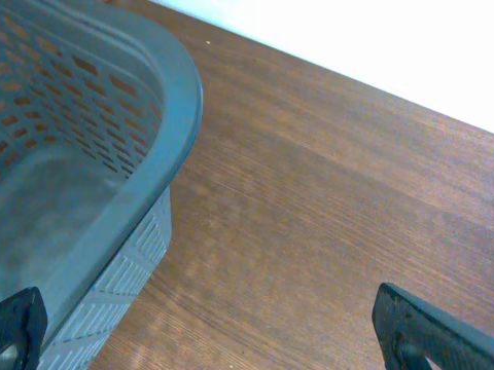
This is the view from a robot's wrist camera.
How far are the fingers' ends from the grey slotted basket @ (42,90)? [m]
0.331
